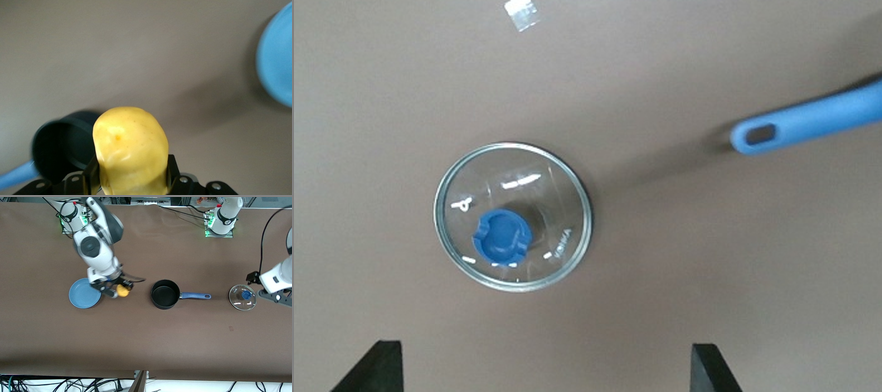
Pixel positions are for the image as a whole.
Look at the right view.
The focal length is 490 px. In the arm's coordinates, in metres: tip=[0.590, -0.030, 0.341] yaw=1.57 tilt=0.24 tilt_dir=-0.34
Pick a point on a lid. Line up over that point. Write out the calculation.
Lid: at (511, 217)
Going straight down, the gripper lands at: (597, 123)
Gap right in the picture ≈ -0.084 m
Gap up in the picture ≈ -0.084 m
Picture right, in the arm's axes = (cos(yaw), sin(yaw)) = (cos(1.57), sin(1.57)) = (0.001, 1.000)
Picture up, in the arm's axes = (-sin(yaw), cos(yaw)) = (-1.000, 0.001)
Move = gap right * picture right + gap up * picture up = -0.084 * (0.001, 1.000) + (-0.084) * (-1.000, 0.001) = (0.084, -0.084) m
New position = tip + move = (0.590, -0.030) + (0.084, -0.084) = (0.674, -0.114) m
Distance to move = sqrt(0.084^2 + (-0.084)^2) = 0.119 m
Lined up before the move (within 0.02 m)? 0.119 >= 0.02, so no
